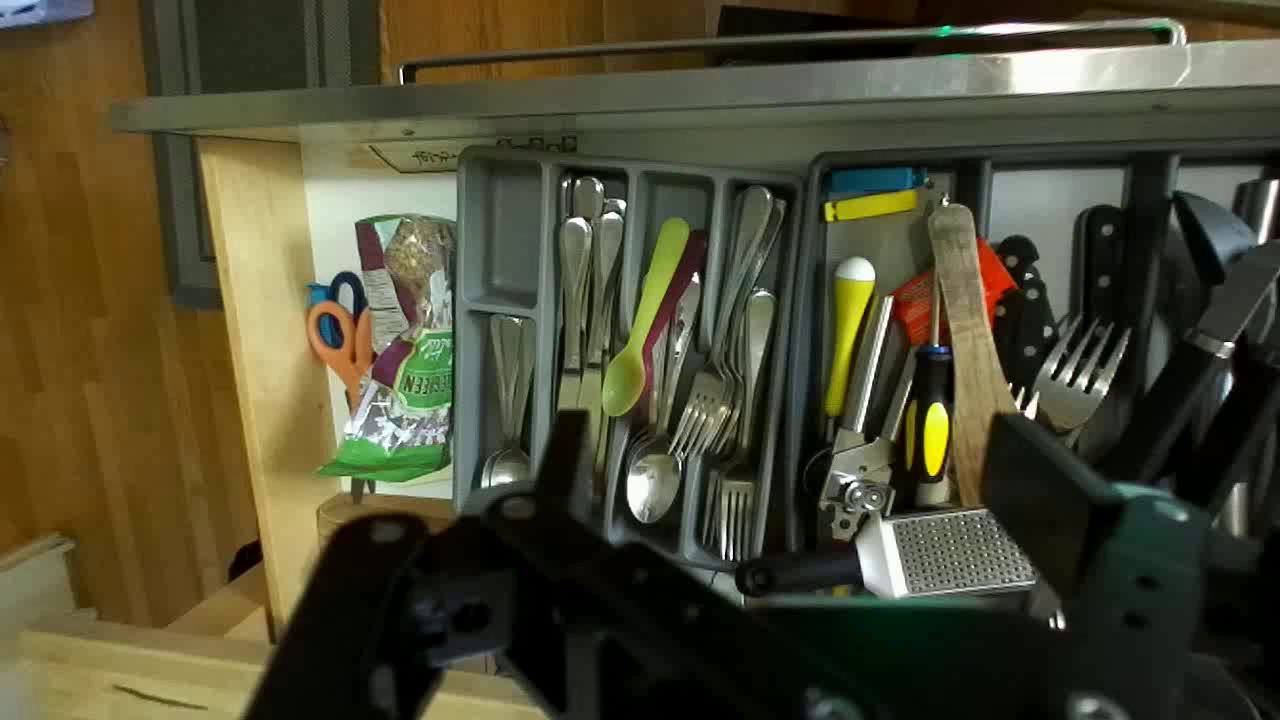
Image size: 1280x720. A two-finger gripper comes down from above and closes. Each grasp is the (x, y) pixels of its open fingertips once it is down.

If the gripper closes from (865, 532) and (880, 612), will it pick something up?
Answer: Yes

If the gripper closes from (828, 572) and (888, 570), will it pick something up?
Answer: No

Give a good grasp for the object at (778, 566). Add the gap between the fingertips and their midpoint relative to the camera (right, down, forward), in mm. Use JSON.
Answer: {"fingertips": [[870, 548], [875, 596]], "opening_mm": 38, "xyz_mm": [166, 152, 533]}

